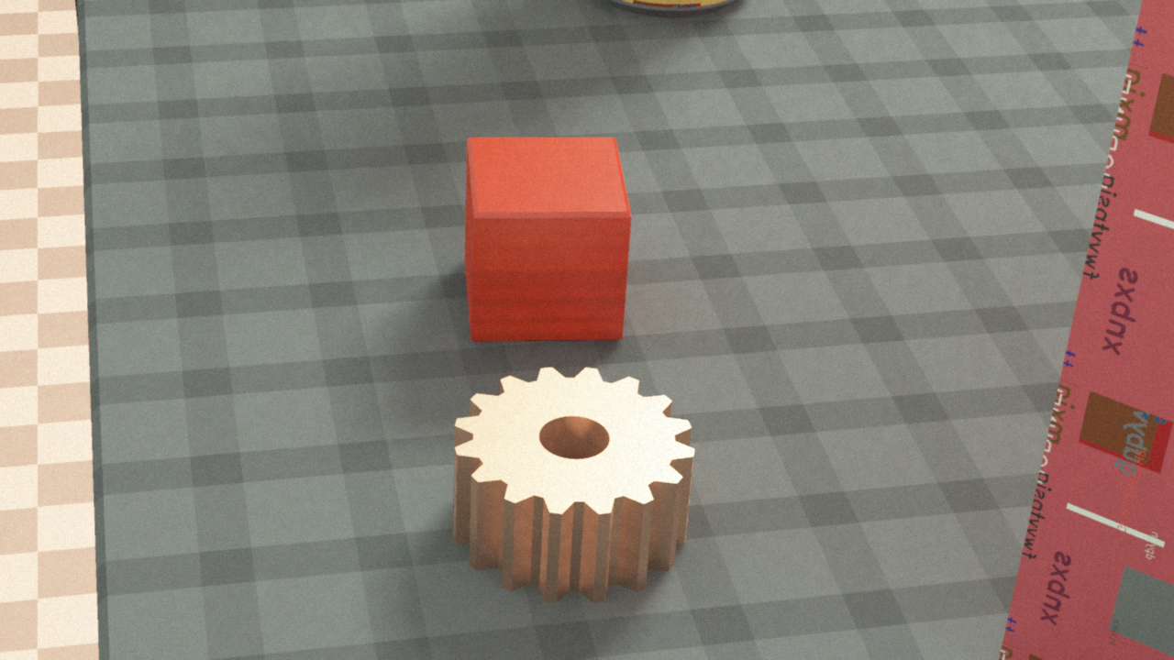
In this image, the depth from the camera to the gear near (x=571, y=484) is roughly 0.389 metres.
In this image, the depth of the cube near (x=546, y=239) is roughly 0.447 metres.
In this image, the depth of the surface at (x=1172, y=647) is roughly 0.361 metres.
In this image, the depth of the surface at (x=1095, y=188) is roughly 0.528 metres.
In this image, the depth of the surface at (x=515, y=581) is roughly 0.395 metres.
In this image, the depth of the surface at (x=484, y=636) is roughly 0.386 metres.
